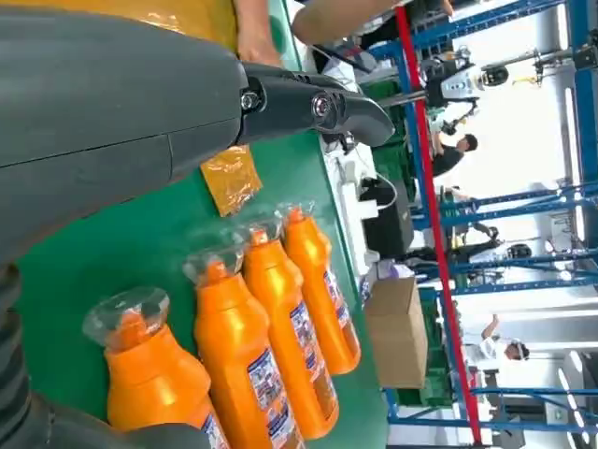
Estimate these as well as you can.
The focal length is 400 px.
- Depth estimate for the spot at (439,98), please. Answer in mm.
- About 3565 millimeters.
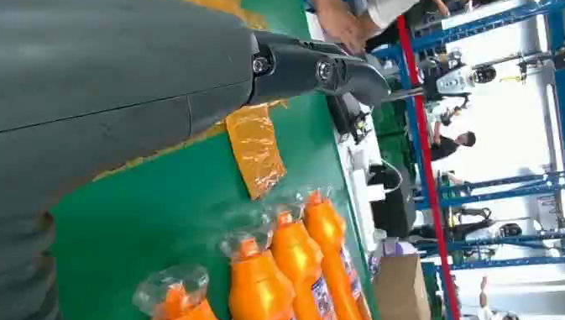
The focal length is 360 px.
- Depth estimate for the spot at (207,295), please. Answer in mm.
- About 384 millimeters.
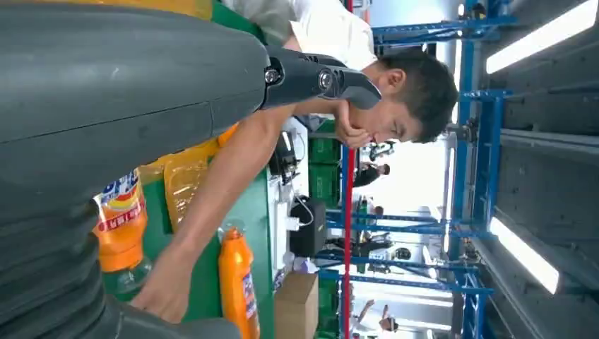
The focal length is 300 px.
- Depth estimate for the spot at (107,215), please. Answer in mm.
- About 313 millimeters.
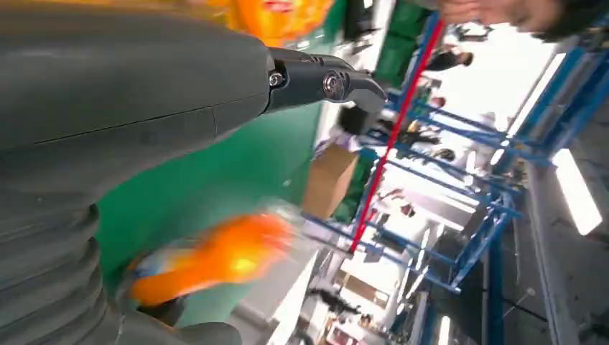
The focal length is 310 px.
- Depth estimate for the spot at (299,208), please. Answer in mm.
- About 1115 millimeters.
